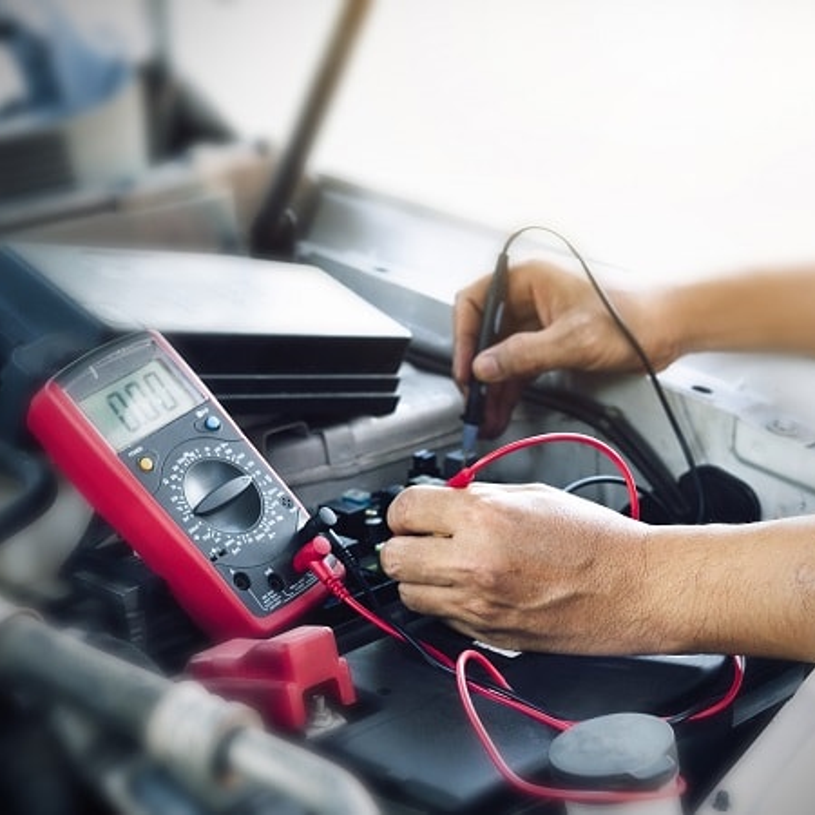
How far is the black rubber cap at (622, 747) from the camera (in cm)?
66.6
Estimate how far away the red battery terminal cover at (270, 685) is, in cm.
75.6
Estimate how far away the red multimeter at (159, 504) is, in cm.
85.2
